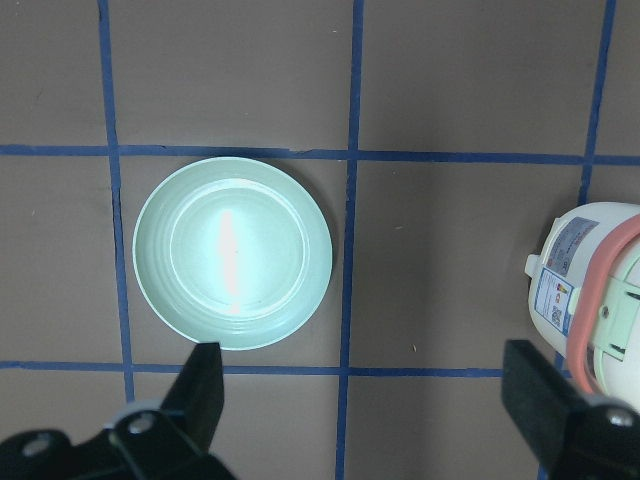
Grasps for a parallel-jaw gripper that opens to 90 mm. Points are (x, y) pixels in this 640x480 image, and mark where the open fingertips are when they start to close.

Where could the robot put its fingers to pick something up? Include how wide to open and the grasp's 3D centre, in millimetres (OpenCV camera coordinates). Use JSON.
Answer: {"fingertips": [[156, 175], [193, 211]], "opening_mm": 52, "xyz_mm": [-152, -46, 472]}

